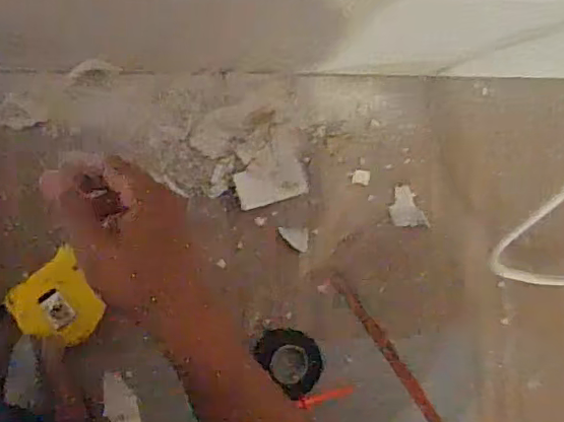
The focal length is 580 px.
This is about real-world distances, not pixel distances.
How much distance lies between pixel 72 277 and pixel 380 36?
37.9cm

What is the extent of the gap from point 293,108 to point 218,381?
0.279 metres

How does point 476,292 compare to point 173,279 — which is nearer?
point 173,279

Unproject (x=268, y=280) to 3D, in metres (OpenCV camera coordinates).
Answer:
(-0.014, 0.071, 0.580)

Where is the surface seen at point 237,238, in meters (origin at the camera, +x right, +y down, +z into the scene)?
(-0.045, 0.029, 0.575)

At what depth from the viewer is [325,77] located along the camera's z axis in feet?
1.979

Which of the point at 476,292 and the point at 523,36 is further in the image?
the point at 476,292

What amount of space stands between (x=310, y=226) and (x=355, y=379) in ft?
0.537

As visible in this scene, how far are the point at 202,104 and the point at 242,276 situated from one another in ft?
0.566

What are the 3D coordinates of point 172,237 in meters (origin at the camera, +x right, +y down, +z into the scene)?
(-0.108, 0.027, 0.558)

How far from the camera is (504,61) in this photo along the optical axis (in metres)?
0.586

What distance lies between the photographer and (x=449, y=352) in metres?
0.641

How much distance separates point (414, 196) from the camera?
2.062 ft

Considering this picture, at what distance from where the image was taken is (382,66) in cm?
61.8

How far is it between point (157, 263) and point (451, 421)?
36.5cm

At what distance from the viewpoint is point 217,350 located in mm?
553

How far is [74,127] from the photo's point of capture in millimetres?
540

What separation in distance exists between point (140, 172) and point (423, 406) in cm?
38.2

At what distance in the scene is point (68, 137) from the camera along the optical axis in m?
0.535

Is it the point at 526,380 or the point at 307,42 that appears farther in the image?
the point at 526,380

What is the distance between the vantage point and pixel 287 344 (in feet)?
1.892
